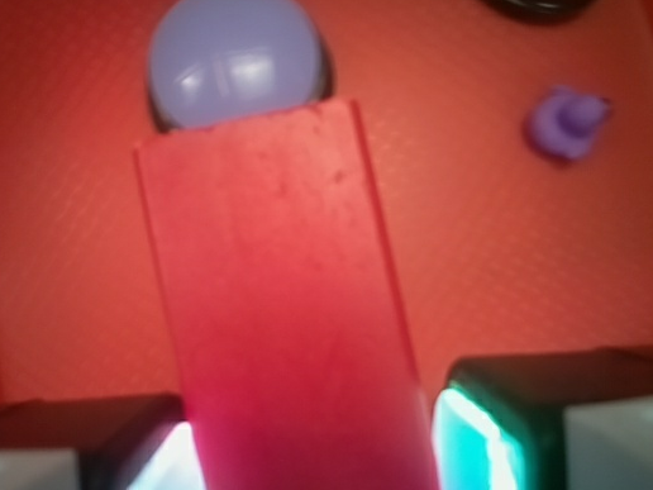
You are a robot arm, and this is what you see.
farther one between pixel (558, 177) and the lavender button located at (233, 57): Pixel (558, 177)
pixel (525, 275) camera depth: 21.0 centimetres
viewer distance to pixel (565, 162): 21.6 centimetres
